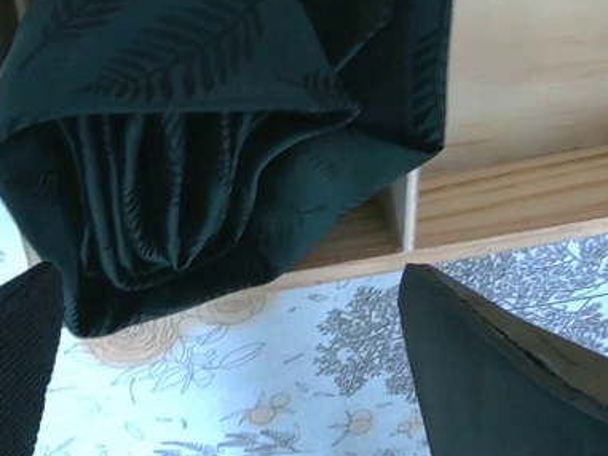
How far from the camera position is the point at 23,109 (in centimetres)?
12.3

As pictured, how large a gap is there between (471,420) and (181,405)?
20.4cm

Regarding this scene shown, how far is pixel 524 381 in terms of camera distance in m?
0.090

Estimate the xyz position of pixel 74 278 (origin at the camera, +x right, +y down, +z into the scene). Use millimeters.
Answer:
(-59, 13, 172)

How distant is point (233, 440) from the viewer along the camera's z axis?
1.020 feet

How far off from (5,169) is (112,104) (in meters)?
0.036

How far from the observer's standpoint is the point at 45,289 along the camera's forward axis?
0.428ft

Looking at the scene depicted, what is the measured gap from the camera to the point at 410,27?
16.7cm

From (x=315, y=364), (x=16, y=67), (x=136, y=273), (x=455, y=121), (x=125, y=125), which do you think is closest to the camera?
(x=16, y=67)

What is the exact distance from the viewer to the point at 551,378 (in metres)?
0.088

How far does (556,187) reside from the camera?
0.246 meters

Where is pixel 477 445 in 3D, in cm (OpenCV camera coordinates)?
(2.6, 3.2, 10.8)

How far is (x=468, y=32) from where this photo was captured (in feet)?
0.760

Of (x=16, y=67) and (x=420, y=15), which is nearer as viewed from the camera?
(x=16, y=67)

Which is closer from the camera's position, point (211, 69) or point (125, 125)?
point (211, 69)

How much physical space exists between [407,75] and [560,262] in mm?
162

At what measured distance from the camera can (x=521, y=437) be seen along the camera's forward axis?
9.2cm

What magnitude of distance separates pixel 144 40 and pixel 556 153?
0.186 meters

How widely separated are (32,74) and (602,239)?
249 millimetres

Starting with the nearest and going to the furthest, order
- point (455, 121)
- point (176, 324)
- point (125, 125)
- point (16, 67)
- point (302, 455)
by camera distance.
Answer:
point (16, 67) < point (125, 125) < point (455, 121) < point (176, 324) < point (302, 455)

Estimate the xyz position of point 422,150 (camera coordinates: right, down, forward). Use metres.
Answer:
(0.029, -0.020, 0.175)

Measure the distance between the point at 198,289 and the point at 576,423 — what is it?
13.1 centimetres

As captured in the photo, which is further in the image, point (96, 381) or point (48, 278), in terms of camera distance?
point (96, 381)
